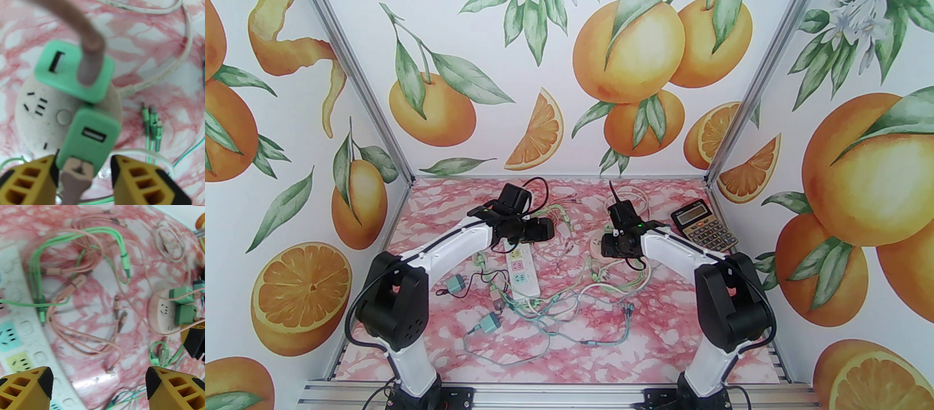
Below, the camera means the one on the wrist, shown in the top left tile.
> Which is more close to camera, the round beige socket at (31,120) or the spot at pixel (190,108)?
the round beige socket at (31,120)
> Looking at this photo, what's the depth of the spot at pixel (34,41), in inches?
5.2 inches
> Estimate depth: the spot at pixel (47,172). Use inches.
2.5 inches
